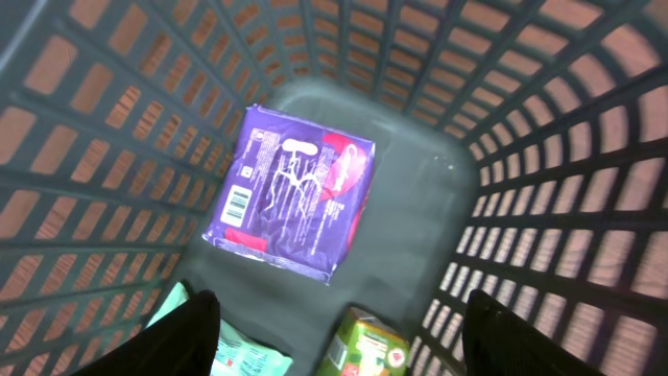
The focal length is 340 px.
(1) To get my fingers lined up with the barcode located at column 237, row 202, which way and how far do I move sideways?
A. 8.2 cm right B. 8.2 cm left
Solution: B
(2) How far must I push the gripper forward so the fingertips line up with the barcode located at column 237, row 202?
A. 18.1 cm B. 9.0 cm C. 73.2 cm D. 36.4 cm
Solution: A
